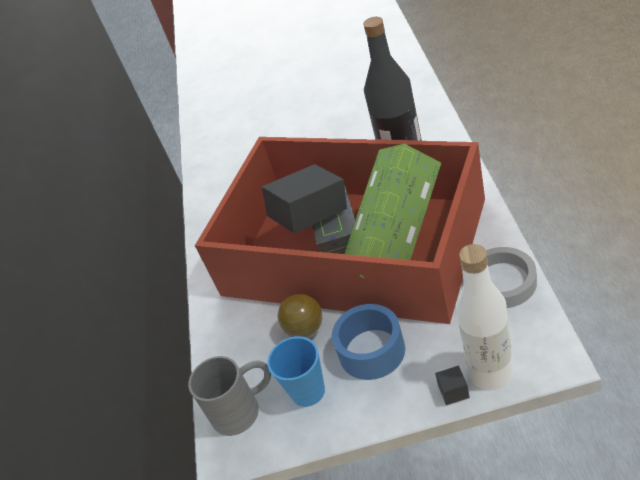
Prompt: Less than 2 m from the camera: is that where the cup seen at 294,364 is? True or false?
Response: True

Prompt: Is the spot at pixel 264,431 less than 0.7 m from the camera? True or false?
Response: False

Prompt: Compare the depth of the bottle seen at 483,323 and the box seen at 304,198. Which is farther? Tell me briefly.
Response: the box

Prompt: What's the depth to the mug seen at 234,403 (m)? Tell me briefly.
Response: 0.996 m or so.

